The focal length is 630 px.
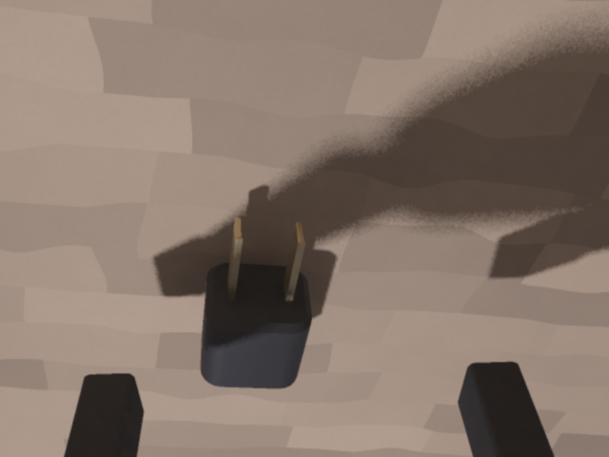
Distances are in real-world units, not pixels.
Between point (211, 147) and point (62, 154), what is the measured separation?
0.098ft

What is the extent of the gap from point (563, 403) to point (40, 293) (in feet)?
0.52

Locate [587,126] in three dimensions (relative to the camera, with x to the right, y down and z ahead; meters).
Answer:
(0.057, -0.021, 0.130)

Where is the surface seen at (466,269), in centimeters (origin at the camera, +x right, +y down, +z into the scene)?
(4.0, 1.0, 15.6)

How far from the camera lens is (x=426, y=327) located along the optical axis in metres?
0.17

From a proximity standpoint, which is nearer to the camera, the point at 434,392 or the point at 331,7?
the point at 331,7

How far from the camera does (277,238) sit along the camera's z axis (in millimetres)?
144

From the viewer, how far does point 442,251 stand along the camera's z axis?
15.1 centimetres

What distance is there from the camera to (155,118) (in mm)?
120

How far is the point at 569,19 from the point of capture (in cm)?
11.4

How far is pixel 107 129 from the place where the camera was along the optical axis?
0.394 ft

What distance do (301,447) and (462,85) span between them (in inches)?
5.32

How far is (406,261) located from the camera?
0.500 ft

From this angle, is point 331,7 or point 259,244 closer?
point 331,7

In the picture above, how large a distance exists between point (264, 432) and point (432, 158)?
112 millimetres

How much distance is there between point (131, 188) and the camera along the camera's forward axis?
5.13 inches

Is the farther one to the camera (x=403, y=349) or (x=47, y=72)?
(x=403, y=349)
